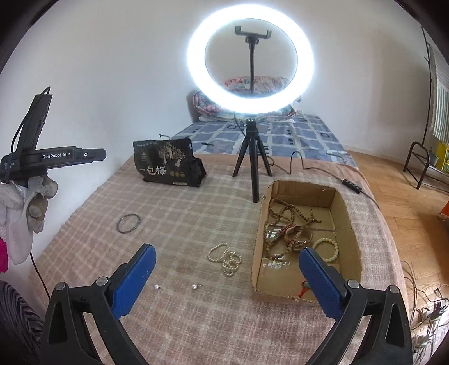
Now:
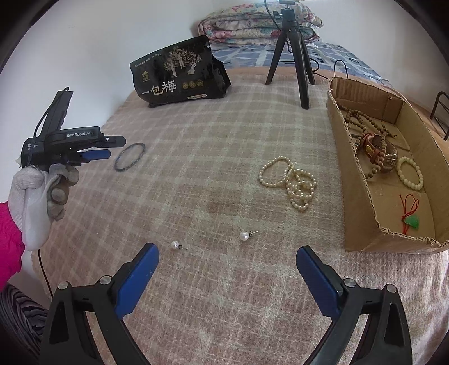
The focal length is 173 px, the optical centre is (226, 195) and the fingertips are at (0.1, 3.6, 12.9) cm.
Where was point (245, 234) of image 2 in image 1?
[194, 285]
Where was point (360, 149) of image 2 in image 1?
[281, 237]
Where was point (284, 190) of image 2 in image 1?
[220, 264]
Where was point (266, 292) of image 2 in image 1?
[202, 316]
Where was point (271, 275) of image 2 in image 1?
[206, 307]
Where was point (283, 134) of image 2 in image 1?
[230, 225]
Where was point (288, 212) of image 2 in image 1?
[220, 276]
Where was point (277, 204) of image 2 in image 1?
[215, 271]
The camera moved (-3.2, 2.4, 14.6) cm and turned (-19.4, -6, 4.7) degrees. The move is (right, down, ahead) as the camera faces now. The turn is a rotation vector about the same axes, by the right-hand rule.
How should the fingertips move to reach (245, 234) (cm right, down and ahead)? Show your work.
Match in image 1: (194, 285)
Lens distortion: too large to triangulate
Depth ≈ 15.7 cm
Right of the camera ≈ 1.8 cm
Down from the camera ≈ 3.7 cm
From the fingertips = (right, down, depth) - fingertips = (1.8, 3.7, 15.7) - (0.1, 3.6, 12.9) = (1.7, 0.1, 2.8) cm
Between the fingers? no
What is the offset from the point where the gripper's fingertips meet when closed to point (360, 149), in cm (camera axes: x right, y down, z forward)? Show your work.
Match in image 1: (281, 237)
Lens distortion: too large to triangulate
Depth ≈ 17.0 cm
Right of the camera ≈ 17.6 cm
Down from the camera ≈ -6.0 cm
From the fingertips = (right, down, depth) - fingertips = (17.6, -6.0, 17.0) - (0.1, 3.6, 12.9) = (17.5, -9.6, 4.1) cm
Between the fingers? no
